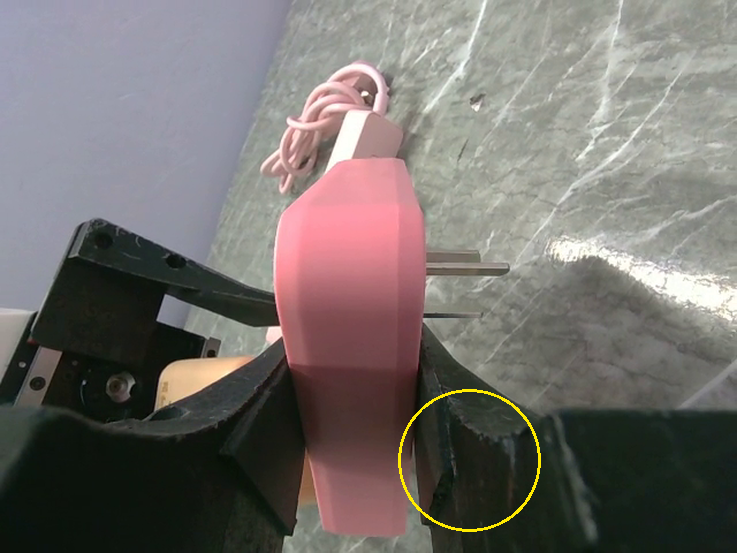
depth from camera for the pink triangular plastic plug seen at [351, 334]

It's roughly 3.7 inches from the lens.

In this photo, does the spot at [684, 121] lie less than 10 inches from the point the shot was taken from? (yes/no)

Yes.

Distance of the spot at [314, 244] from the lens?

Somewhere near 3.5 inches.

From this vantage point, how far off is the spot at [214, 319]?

Approximately 25.1 inches.

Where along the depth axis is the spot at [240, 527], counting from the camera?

It's about 3.0 inches away.

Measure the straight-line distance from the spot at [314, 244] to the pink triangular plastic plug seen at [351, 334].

Close to 0.8 inches.

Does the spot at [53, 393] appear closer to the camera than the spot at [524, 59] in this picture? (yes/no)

Yes.

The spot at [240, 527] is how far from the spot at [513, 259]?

I get 8.1 inches.

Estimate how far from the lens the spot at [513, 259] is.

Somewhere near 9.9 inches.

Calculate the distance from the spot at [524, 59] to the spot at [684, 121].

About 4.5 inches.

